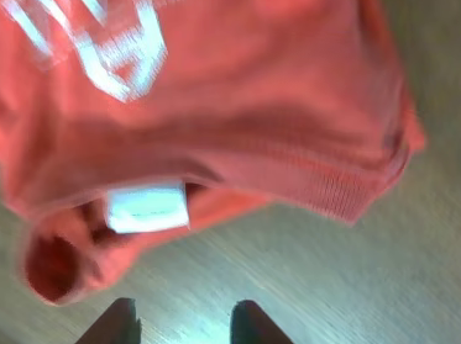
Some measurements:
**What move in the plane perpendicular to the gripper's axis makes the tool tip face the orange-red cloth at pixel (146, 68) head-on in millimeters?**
15 mm to the left, 43 mm up.

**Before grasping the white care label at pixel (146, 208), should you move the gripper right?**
No.

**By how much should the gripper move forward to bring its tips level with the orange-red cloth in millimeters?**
91 mm.

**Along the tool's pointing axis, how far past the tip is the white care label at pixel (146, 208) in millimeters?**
73 mm.

